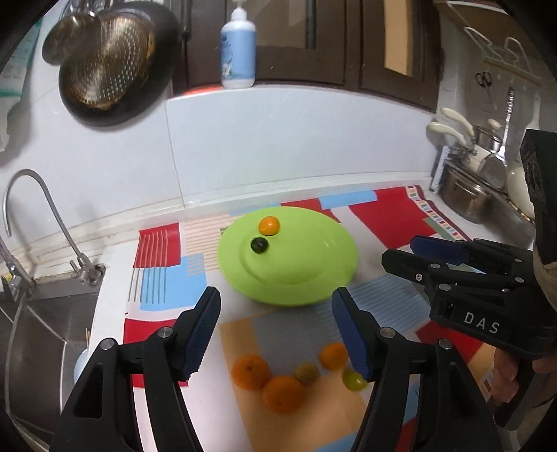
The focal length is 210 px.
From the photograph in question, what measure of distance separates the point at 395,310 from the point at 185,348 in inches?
11.21

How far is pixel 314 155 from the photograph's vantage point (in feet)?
1.335

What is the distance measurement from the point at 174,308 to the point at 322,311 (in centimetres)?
20.2

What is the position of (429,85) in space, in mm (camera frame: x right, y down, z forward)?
(476, -469, 406)

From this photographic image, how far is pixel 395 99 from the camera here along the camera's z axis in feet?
1.394

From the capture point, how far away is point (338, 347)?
200mm

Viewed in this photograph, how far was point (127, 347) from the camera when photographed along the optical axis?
6.3 cm

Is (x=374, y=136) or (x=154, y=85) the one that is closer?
(x=154, y=85)

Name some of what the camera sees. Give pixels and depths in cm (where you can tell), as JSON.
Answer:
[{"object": "utensil rack", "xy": [503, 65]}, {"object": "small orange fruit", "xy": [268, 225], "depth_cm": 36.5}, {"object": "strainer", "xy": [104, 62]}, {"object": "faucet", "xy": [86, 267]}, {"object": "green plate", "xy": [313, 267], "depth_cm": 31.7}, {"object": "soap bottle", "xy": [238, 45]}]

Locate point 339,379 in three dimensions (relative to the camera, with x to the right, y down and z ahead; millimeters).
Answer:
(71, 160, 190)

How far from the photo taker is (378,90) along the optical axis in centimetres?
40.1

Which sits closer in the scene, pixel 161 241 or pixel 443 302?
pixel 443 302

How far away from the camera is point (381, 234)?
15.21 inches

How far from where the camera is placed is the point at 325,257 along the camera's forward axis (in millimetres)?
331

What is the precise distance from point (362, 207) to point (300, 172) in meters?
0.162

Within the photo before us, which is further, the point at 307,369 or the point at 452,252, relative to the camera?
the point at 307,369

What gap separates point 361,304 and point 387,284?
63mm

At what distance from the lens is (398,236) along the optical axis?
1.257ft
